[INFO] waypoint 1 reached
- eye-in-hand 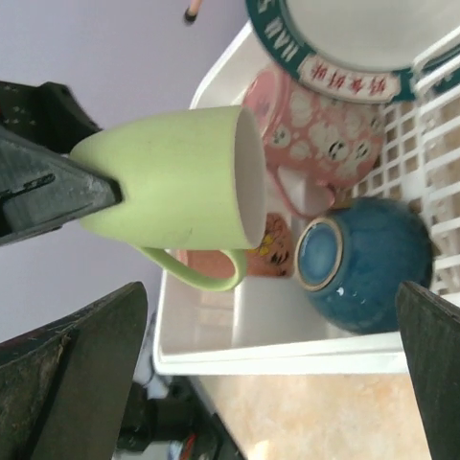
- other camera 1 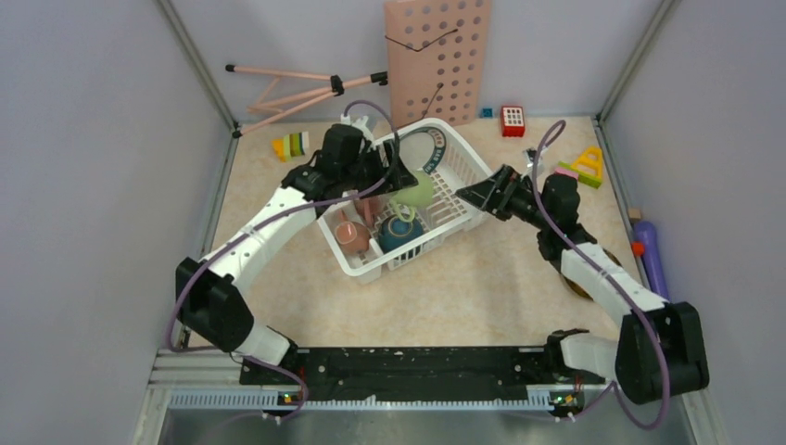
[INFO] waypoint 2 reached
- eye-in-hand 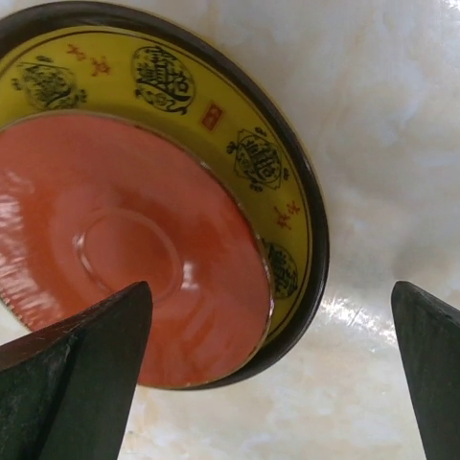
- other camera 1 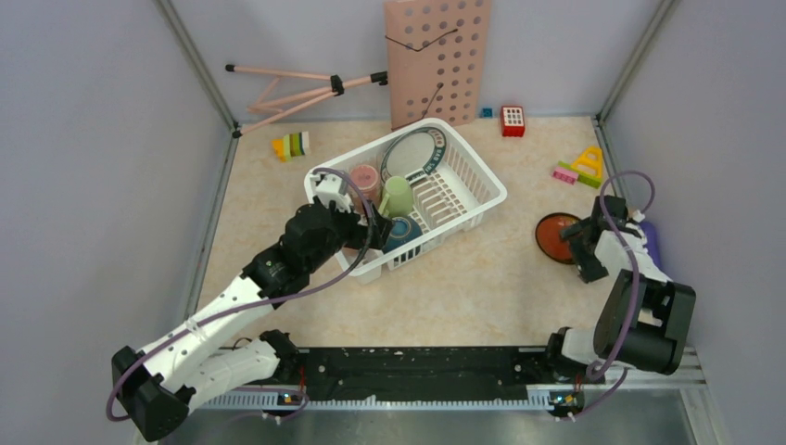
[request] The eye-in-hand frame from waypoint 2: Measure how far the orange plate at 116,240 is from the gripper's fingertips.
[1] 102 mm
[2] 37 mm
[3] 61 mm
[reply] 3
